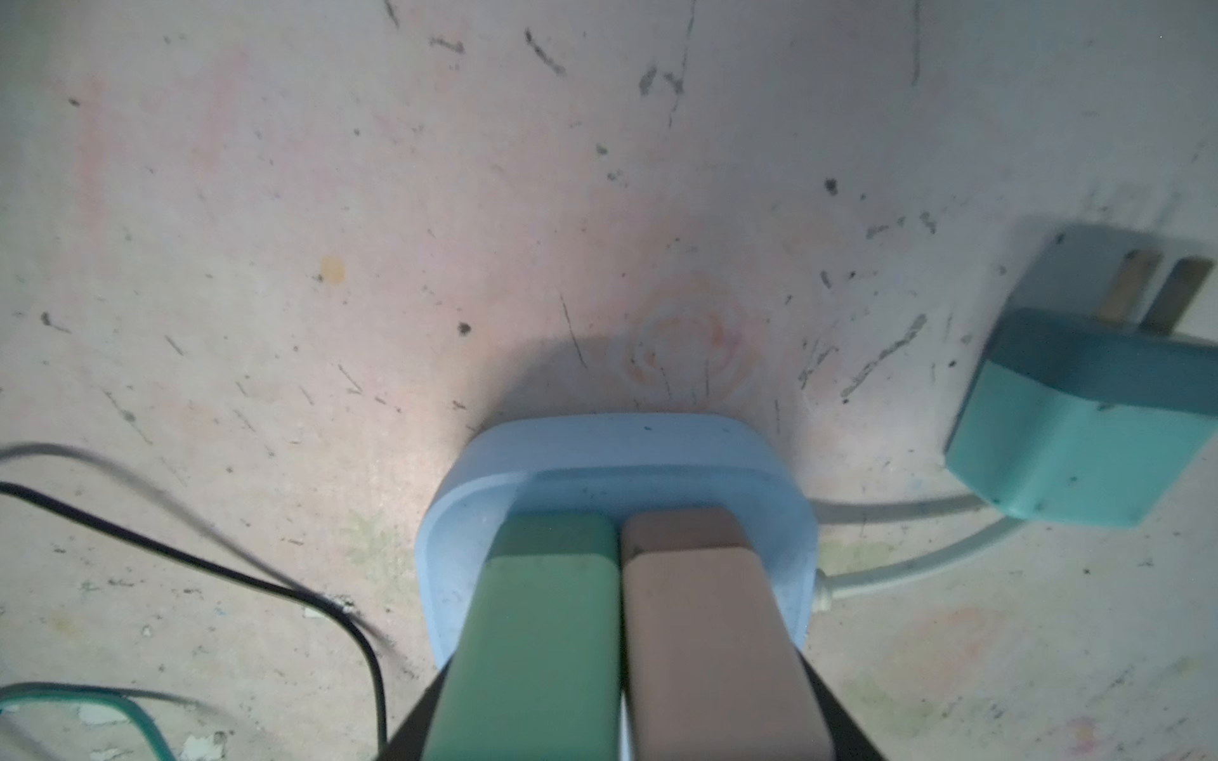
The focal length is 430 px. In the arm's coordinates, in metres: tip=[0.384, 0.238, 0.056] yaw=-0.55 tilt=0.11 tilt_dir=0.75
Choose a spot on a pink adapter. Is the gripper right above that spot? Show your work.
Pink adapter: pixel (698, 626)
Going straight down, the gripper lands at: (613, 521)
Offset right in the picture ≈ 0.012 m
Offset up in the picture ≈ 0.025 m (as if seen from straight overhead; perspective puts the point's pixel below the landing spot)
Picture right, in the arm's axes = (cos(yaw), sin(yaw)) = (cos(-0.55), sin(-0.55)) = (0.853, -0.523)
Picture up, in the arm's axes = (-sin(yaw), cos(yaw)) = (0.523, 0.853)
Move = offset right × picture right + offset up × picture up = 0.012 × (0.853, -0.523) + 0.025 × (0.523, 0.853) = (0.023, 0.015) m
Goal = tip + move = (0.384, 0.238) + (0.023, 0.015) = (0.407, 0.253) m
Length of the move = √(0.023² + 0.015²) = 0.027 m
Lined up (within 0.02 m)? 0.027 ≥ 0.02, so no
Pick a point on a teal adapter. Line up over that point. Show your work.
Teal adapter: pixel (1080, 408)
Going straight down, the gripper lands at: (613, 521)
Offset right in the picture ≈ 0.103 m
Offset up in the picture ≈ 0.046 m
Picture right, in the arm's axes = (cos(yaw), sin(yaw)) = (cos(-0.55), sin(-0.55)) = (0.853, -0.523)
Picture up, in the arm's axes = (-sin(yaw), cos(yaw)) = (0.523, 0.853)
Move = offset right × picture right + offset up × picture up = 0.103 × (0.853, -0.523) + 0.046 × (0.523, 0.853) = (0.112, -0.015) m
Goal = tip + move = (0.384, 0.238) + (0.112, -0.015) = (0.496, 0.223) m
Length of the move = √(0.112² + (-0.015)²) = 0.113 m
Already lined up (within 0.02 m)? 0.113 ≥ 0.02, so no
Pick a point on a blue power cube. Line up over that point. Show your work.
Blue power cube: pixel (454, 527)
Going straight down, the gripper lands at: (613, 521)
Offset right in the picture ≈ -0.036 m
Offset up in the picture ≈ 0.022 m
Picture right, in the arm's axes = (cos(yaw), sin(yaw)) = (cos(-0.55), sin(-0.55)) = (0.853, -0.523)
Picture up, in the arm's axes = (-sin(yaw), cos(yaw)) = (0.523, 0.853)
Move = offset right × picture right + offset up × picture up = -0.036 × (0.853, -0.523) + 0.022 × (0.523, 0.853) = (-0.019, 0.038) m
Goal = tip + move = (0.384, 0.238) + (-0.019, 0.038) = (0.365, 0.276) m
Length of the move = √((-0.019)² + 0.038²) = 0.042 m
Already lined up (within 0.02 m)? 0.042 ≥ 0.02, so no
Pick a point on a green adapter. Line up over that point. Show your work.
Green adapter: pixel (1079, 444)
Going straight down, the gripper lands at: (613, 521)
Offset right in the picture ≈ 0.105 m
Offset up in the picture ≈ 0.037 m
Picture right, in the arm's axes = (cos(yaw), sin(yaw)) = (cos(-0.55), sin(-0.55)) = (0.853, -0.523)
Picture up, in the arm's axes = (-sin(yaw), cos(yaw)) = (0.523, 0.853)
Move = offset right × picture right + offset up × picture up = 0.105 × (0.853, -0.523) + 0.037 × (0.523, 0.853) = (0.109, -0.023) m
Goal = tip + move = (0.384, 0.238) + (0.109, -0.023) = (0.493, 0.215) m
Length of the move = √(0.109² + (-0.023)²) = 0.111 m
Already lined up (within 0.02 m)? 0.111 ≥ 0.02, so no
